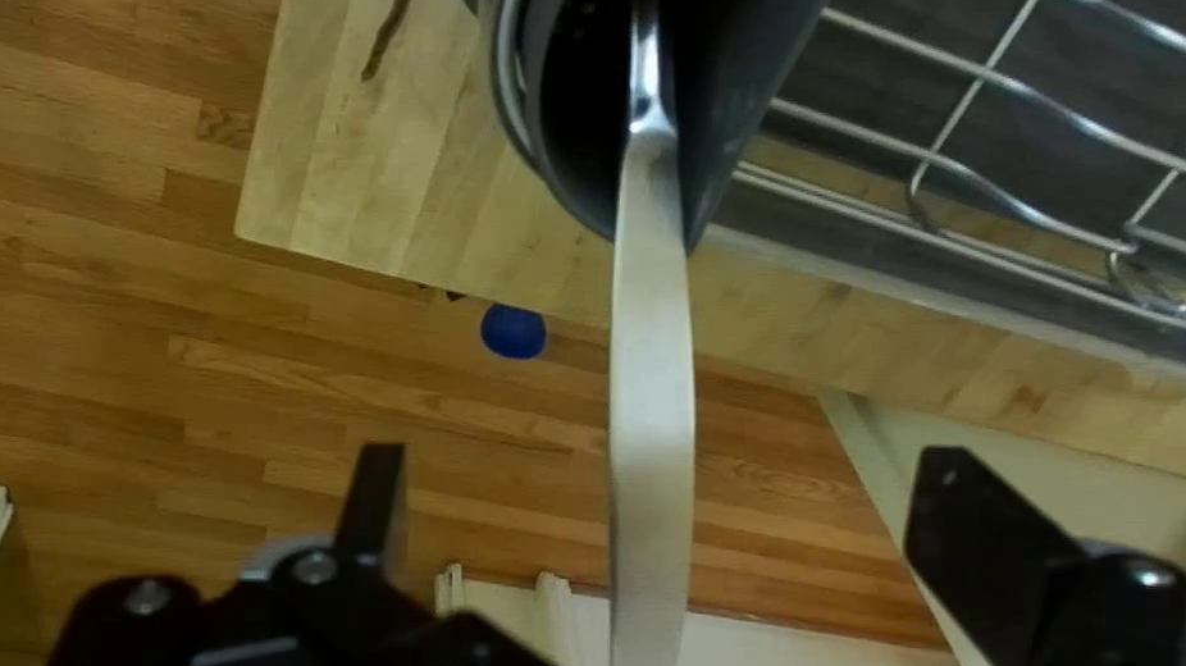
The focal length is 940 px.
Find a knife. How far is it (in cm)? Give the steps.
Location: (653, 361)
Endpoints: (610, 358), (693, 358)
Size in pixels = 693 - 610 = 83 px
Real size ~ 1.9 cm
Depth = focal length * real size / size in pixels = 940 * 1.9 / 83 = 21.5 cm
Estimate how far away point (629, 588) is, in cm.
20.5
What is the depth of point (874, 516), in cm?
187.1
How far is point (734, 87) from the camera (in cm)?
20.6
